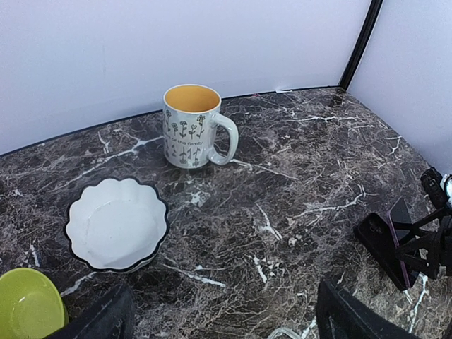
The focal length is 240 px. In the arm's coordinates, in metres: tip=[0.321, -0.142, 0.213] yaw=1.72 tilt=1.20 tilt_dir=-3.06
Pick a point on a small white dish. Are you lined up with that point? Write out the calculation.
Small white dish: pixel (116, 229)
Spot straight below the gripper: (197, 338)
Gap right in the picture ≈ -0.119 m
Gap up in the picture ≈ 0.132 m
Picture right, in the arm's axes = (cos(yaw), sin(yaw)) = (cos(1.72), sin(1.72)) = (-0.149, 0.989)
Picture up, in the arm's axes = (-sin(yaw), cos(yaw)) = (-0.989, -0.149)
Move = gap right · picture right + gap up · picture up = -0.119 · (-0.149, 0.989) + 0.132 · (-0.989, -0.149) = (-0.113, -0.137) m
New position = tip + move = (0.321, -0.142) + (-0.113, -0.137) = (0.208, -0.279) m
Length of the move = √((-0.113)² + (-0.137)²) = 0.178 m
Lined up (within 0.02 m)? 0.178 ≥ 0.02, so no
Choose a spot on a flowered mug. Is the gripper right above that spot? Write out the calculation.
Flowered mug: pixel (192, 116)
Spot straight below the gripper: (197, 338)
Gap right in the picture ≈ -0.029 m
Gap up in the picture ≈ 0.254 m
Picture right, in the arm's axes = (cos(yaw), sin(yaw)) = (cos(1.72), sin(1.72)) = (-0.149, 0.989)
Picture up, in the arm's axes = (-sin(yaw), cos(yaw)) = (-0.989, -0.149)
Move = gap right · picture right + gap up · picture up = -0.029 · (-0.149, 0.989) + 0.254 · (-0.989, -0.149) = (-0.247, -0.067) m
New position = tip + move = (0.321, -0.142) + (-0.247, -0.067) = (0.074, -0.209) m
Length of the move = √((-0.247)² + (-0.067)²) = 0.256 m
Lined up (within 0.02 m)? 0.256 ≥ 0.02, so no
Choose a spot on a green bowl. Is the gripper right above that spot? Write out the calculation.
Green bowl: pixel (33, 312)
Spot straight below the gripper: (197, 338)
Gap right in the picture ≈ -0.206 m
Gap up in the picture ≈ -0.010 m, after correcting for the viewing angle (in raw pixels, the point is above the landing spot)
Picture right, in the arm's axes = (cos(yaw), sin(yaw)) = (cos(1.72), sin(1.72)) = (-0.149, 0.989)
Picture up, in the arm's axes = (-sin(yaw), cos(yaw)) = (-0.989, -0.149)
Move = gap right · picture right + gap up · picture up = -0.206 · (-0.149, 0.989) + (-0.010) · (-0.989, -0.149) = (0.041, -0.202) m
New position = tip + move = (0.321, -0.142) + (0.041, -0.202) = (0.362, -0.344) m
Length of the move = √(0.041² + (-0.202)²) = 0.206 m
Lined up (within 0.02 m)? 0.206 ≥ 0.02, so no
